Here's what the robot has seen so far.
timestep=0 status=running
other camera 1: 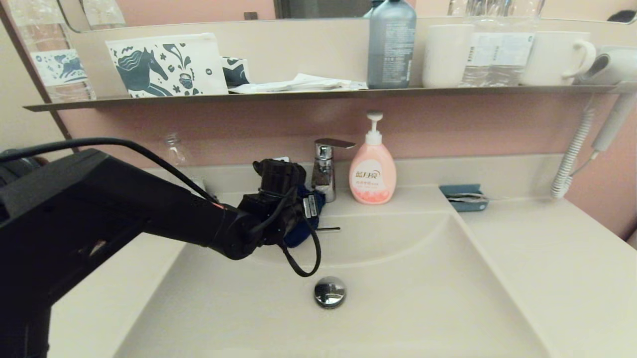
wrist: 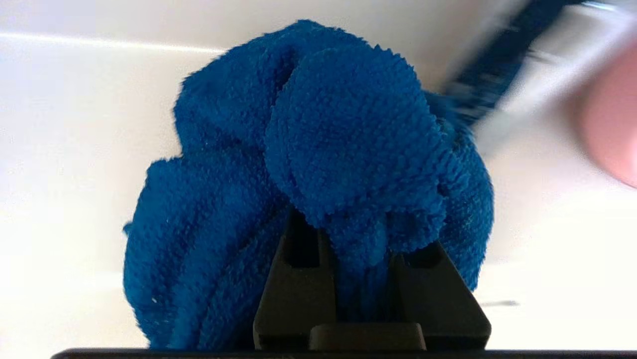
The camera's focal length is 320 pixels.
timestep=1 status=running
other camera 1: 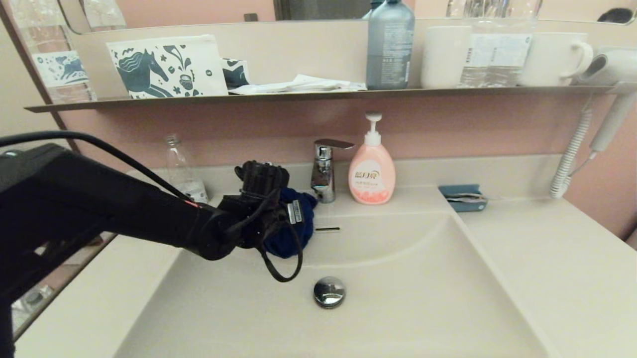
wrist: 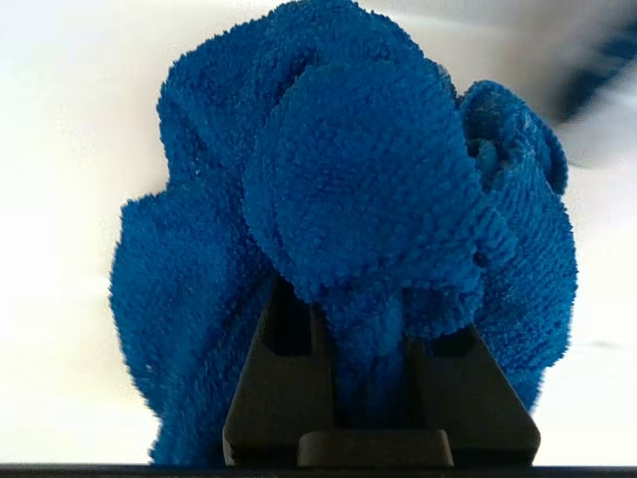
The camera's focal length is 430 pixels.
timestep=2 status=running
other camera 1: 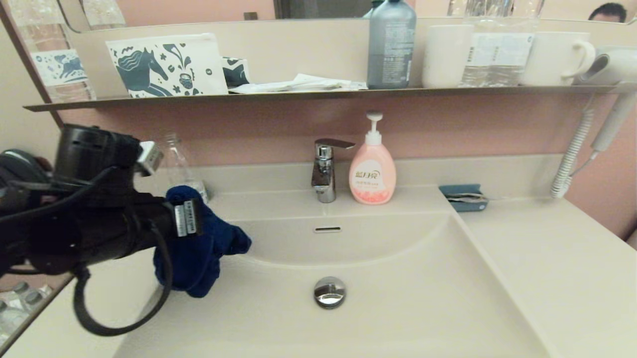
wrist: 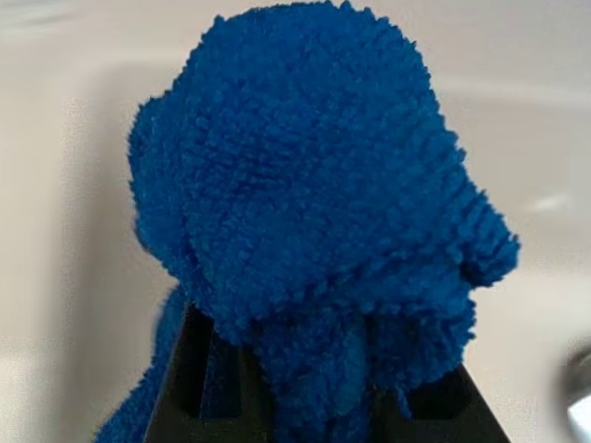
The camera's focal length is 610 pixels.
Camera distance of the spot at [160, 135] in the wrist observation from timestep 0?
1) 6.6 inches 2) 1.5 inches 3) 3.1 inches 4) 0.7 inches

1

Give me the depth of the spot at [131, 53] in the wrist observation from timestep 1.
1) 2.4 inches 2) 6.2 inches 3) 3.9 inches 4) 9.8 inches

2

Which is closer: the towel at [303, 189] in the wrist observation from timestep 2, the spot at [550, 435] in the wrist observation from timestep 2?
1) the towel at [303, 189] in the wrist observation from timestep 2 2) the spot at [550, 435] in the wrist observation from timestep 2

1

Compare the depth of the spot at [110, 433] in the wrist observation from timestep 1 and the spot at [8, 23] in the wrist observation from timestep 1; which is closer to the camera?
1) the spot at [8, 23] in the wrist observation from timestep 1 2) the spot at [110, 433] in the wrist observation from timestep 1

1

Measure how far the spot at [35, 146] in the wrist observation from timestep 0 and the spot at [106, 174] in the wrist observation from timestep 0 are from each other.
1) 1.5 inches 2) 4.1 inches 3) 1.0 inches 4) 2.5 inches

1

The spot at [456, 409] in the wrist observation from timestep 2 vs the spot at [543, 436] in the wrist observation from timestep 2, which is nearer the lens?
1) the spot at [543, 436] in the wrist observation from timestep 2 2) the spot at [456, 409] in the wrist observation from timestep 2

2

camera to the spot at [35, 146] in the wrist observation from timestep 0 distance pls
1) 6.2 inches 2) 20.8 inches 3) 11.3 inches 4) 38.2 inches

1

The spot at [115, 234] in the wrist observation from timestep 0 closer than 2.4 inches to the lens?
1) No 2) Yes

1

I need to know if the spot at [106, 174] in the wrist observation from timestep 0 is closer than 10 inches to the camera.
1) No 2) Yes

2

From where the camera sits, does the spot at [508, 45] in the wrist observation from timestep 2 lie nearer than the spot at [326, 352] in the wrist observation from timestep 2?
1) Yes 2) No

2

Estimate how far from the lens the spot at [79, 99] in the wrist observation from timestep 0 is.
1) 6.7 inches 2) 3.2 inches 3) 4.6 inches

1

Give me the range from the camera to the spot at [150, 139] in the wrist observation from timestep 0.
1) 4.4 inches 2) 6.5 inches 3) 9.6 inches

2

